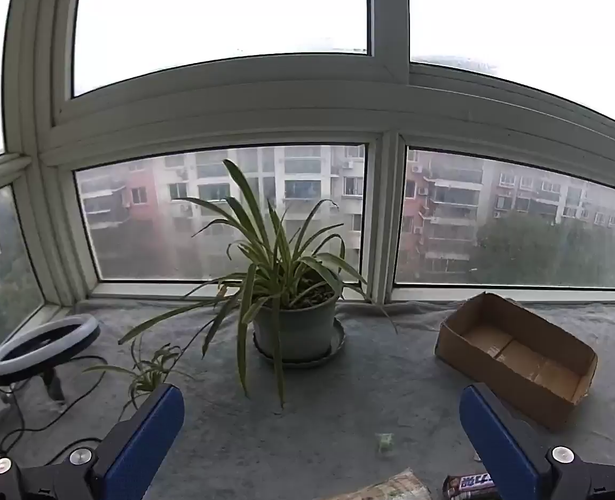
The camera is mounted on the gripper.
Q1. 1.4 m — is pixel (275,207) closer than that to the camera?
(1) Yes
(2) No
A1. (1)

Q2. what is the distance from camera to pixel (466,206) minus the distance to pixel (442,330)
(1) 0.239 m
(2) 0.474 m
(3) 0.120 m
A2. (3)

Q3. Assess if pixel (169,484) is at a larger distance from the camera than pixel (329,112).
(1) Yes
(2) No
A3. (2)

Q4. Where along the depth axis is pixel (526,385), counting from the camera?
(1) 0.513 m
(2) 0.344 m
(3) 0.766 m
A4. (2)

Q5. What is the true 3D distance from pixel (169,484) to pixel (275,207)?
(1) 0.874 m
(2) 0.487 m
(3) 0.272 m
(4) 1.567 m
A5. (2)

Q6. For this image, determine the depth of pixel (546,57).
(1) 0.140 m
(2) 0.303 m
(3) 0.206 m
(4) 0.446 m
A6. (4)

Q7. How far apart, point to point, are pixel (546,57) and pixel (526,385)?
(1) 1.057 m
(2) 3.088 m
(3) 1.807 m
(4) 0.619 m
A7. (4)

